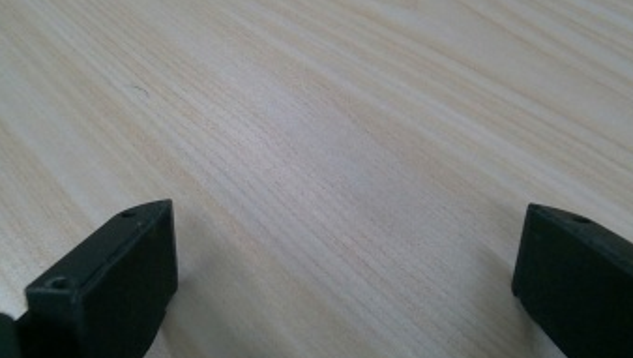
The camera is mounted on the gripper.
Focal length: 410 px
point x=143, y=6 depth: 151mm
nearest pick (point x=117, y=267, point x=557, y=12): Point x=117, y=267
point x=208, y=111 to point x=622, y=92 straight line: 133mm
